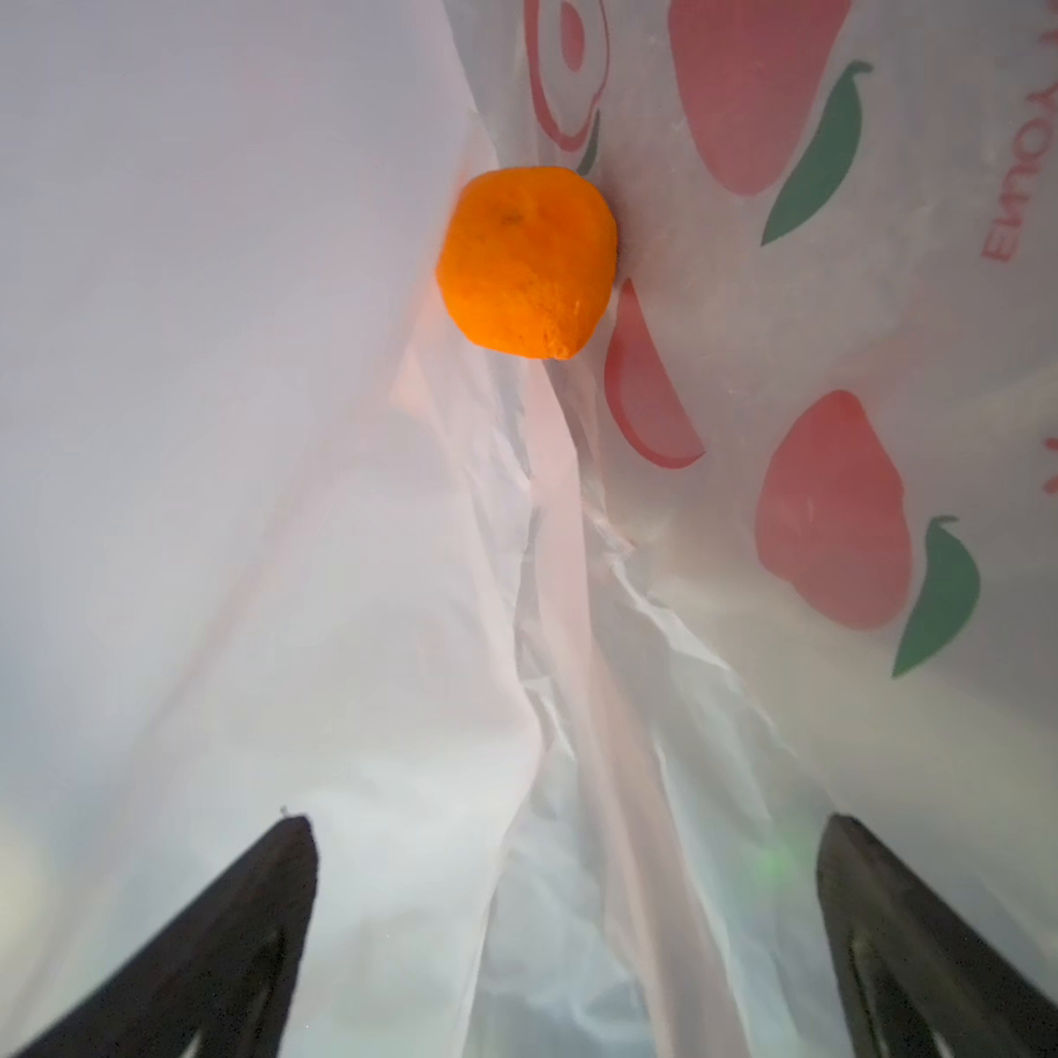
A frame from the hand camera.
From this photo, how wide is the round orange @ (528, 262)?
a: 0.10 metres
b: 0.05 metres
Answer:
b
Compare the round orange @ (528, 262) with the bag @ (78, 460): which one is closer to the camera?
a: the round orange
b: the bag
Answer:
a
For the log: distance between the round orange @ (528, 262) and the bag @ (78, 460)?
a: 0.72 metres
b: 0.35 metres
c: 1.47 metres
Answer:
b
